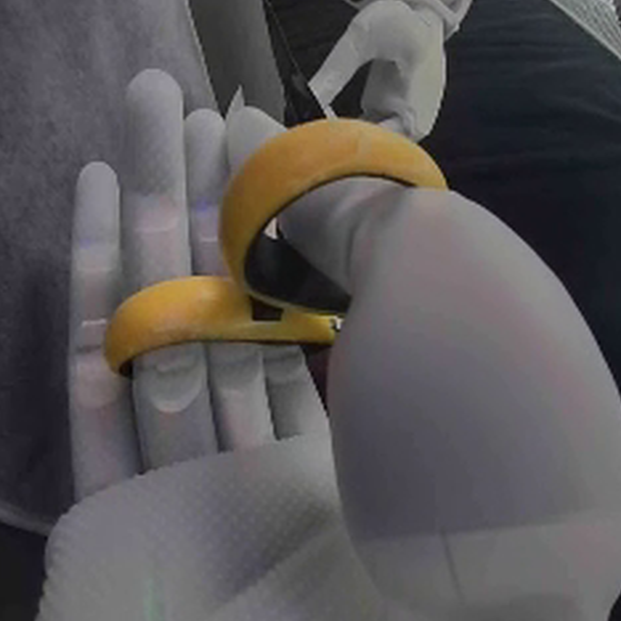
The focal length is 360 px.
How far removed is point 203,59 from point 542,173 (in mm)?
1086

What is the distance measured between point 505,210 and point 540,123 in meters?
0.419

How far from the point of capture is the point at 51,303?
5.02 inches

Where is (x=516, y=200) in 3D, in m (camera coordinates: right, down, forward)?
(0.619, -0.256, 0.940)

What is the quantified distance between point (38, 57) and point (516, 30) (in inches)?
76.82

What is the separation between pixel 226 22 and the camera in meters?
0.367

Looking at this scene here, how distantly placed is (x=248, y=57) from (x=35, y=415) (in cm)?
46.9

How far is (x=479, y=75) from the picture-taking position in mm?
1234

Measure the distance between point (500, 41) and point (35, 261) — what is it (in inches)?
72.94

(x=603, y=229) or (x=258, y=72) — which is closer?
(x=258, y=72)

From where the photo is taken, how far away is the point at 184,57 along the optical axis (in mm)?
256

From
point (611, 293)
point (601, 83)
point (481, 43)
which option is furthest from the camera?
point (481, 43)

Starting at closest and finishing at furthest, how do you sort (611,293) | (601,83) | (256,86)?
(256,86), (611,293), (601,83)

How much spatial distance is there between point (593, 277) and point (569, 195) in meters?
0.252

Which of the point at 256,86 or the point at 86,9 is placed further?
the point at 256,86

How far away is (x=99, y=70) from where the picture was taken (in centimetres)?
15.4

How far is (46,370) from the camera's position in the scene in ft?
0.404

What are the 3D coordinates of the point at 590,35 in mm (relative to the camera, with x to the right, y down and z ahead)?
(1421, -1091, 1233)

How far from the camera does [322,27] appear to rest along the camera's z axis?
61.39 inches

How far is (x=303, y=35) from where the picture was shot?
155.2 centimetres

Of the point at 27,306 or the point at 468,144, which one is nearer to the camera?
the point at 27,306

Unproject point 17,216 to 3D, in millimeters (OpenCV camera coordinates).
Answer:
(-114, -25, 111)

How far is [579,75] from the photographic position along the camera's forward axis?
112.0 centimetres
